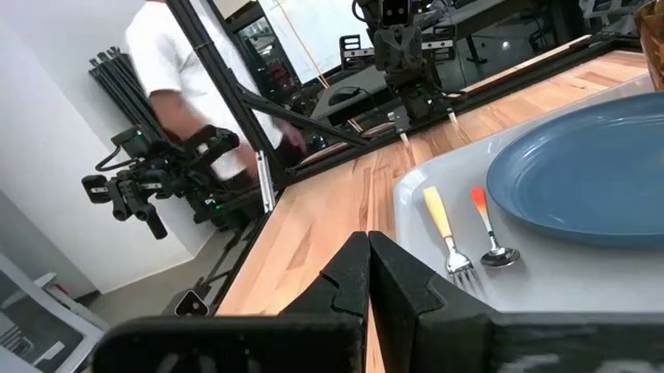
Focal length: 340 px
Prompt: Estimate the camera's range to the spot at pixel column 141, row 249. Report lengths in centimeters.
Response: Approx. 309.0 cm.

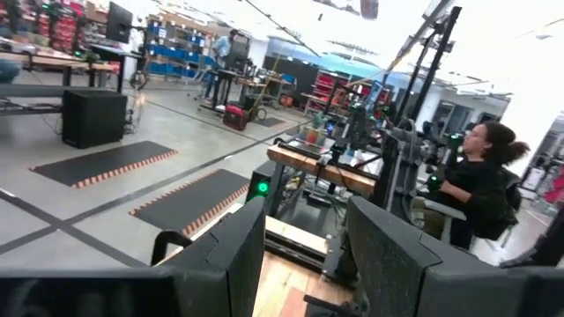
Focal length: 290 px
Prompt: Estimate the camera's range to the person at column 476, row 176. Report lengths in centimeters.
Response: Approx. 184.7 cm.

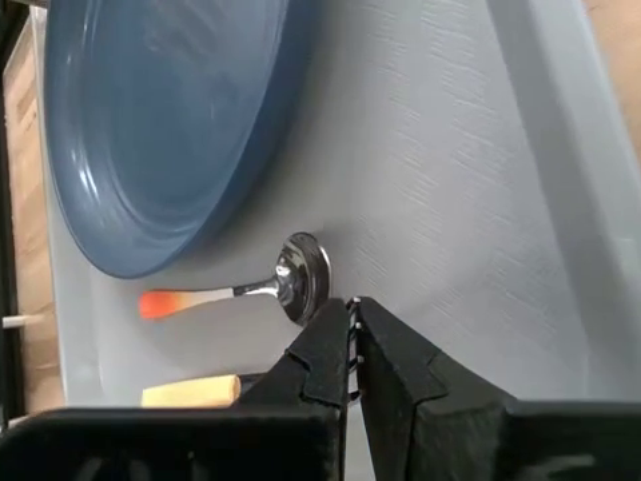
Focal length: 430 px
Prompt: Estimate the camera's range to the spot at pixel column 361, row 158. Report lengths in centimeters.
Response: Approx. 15.9 cm.

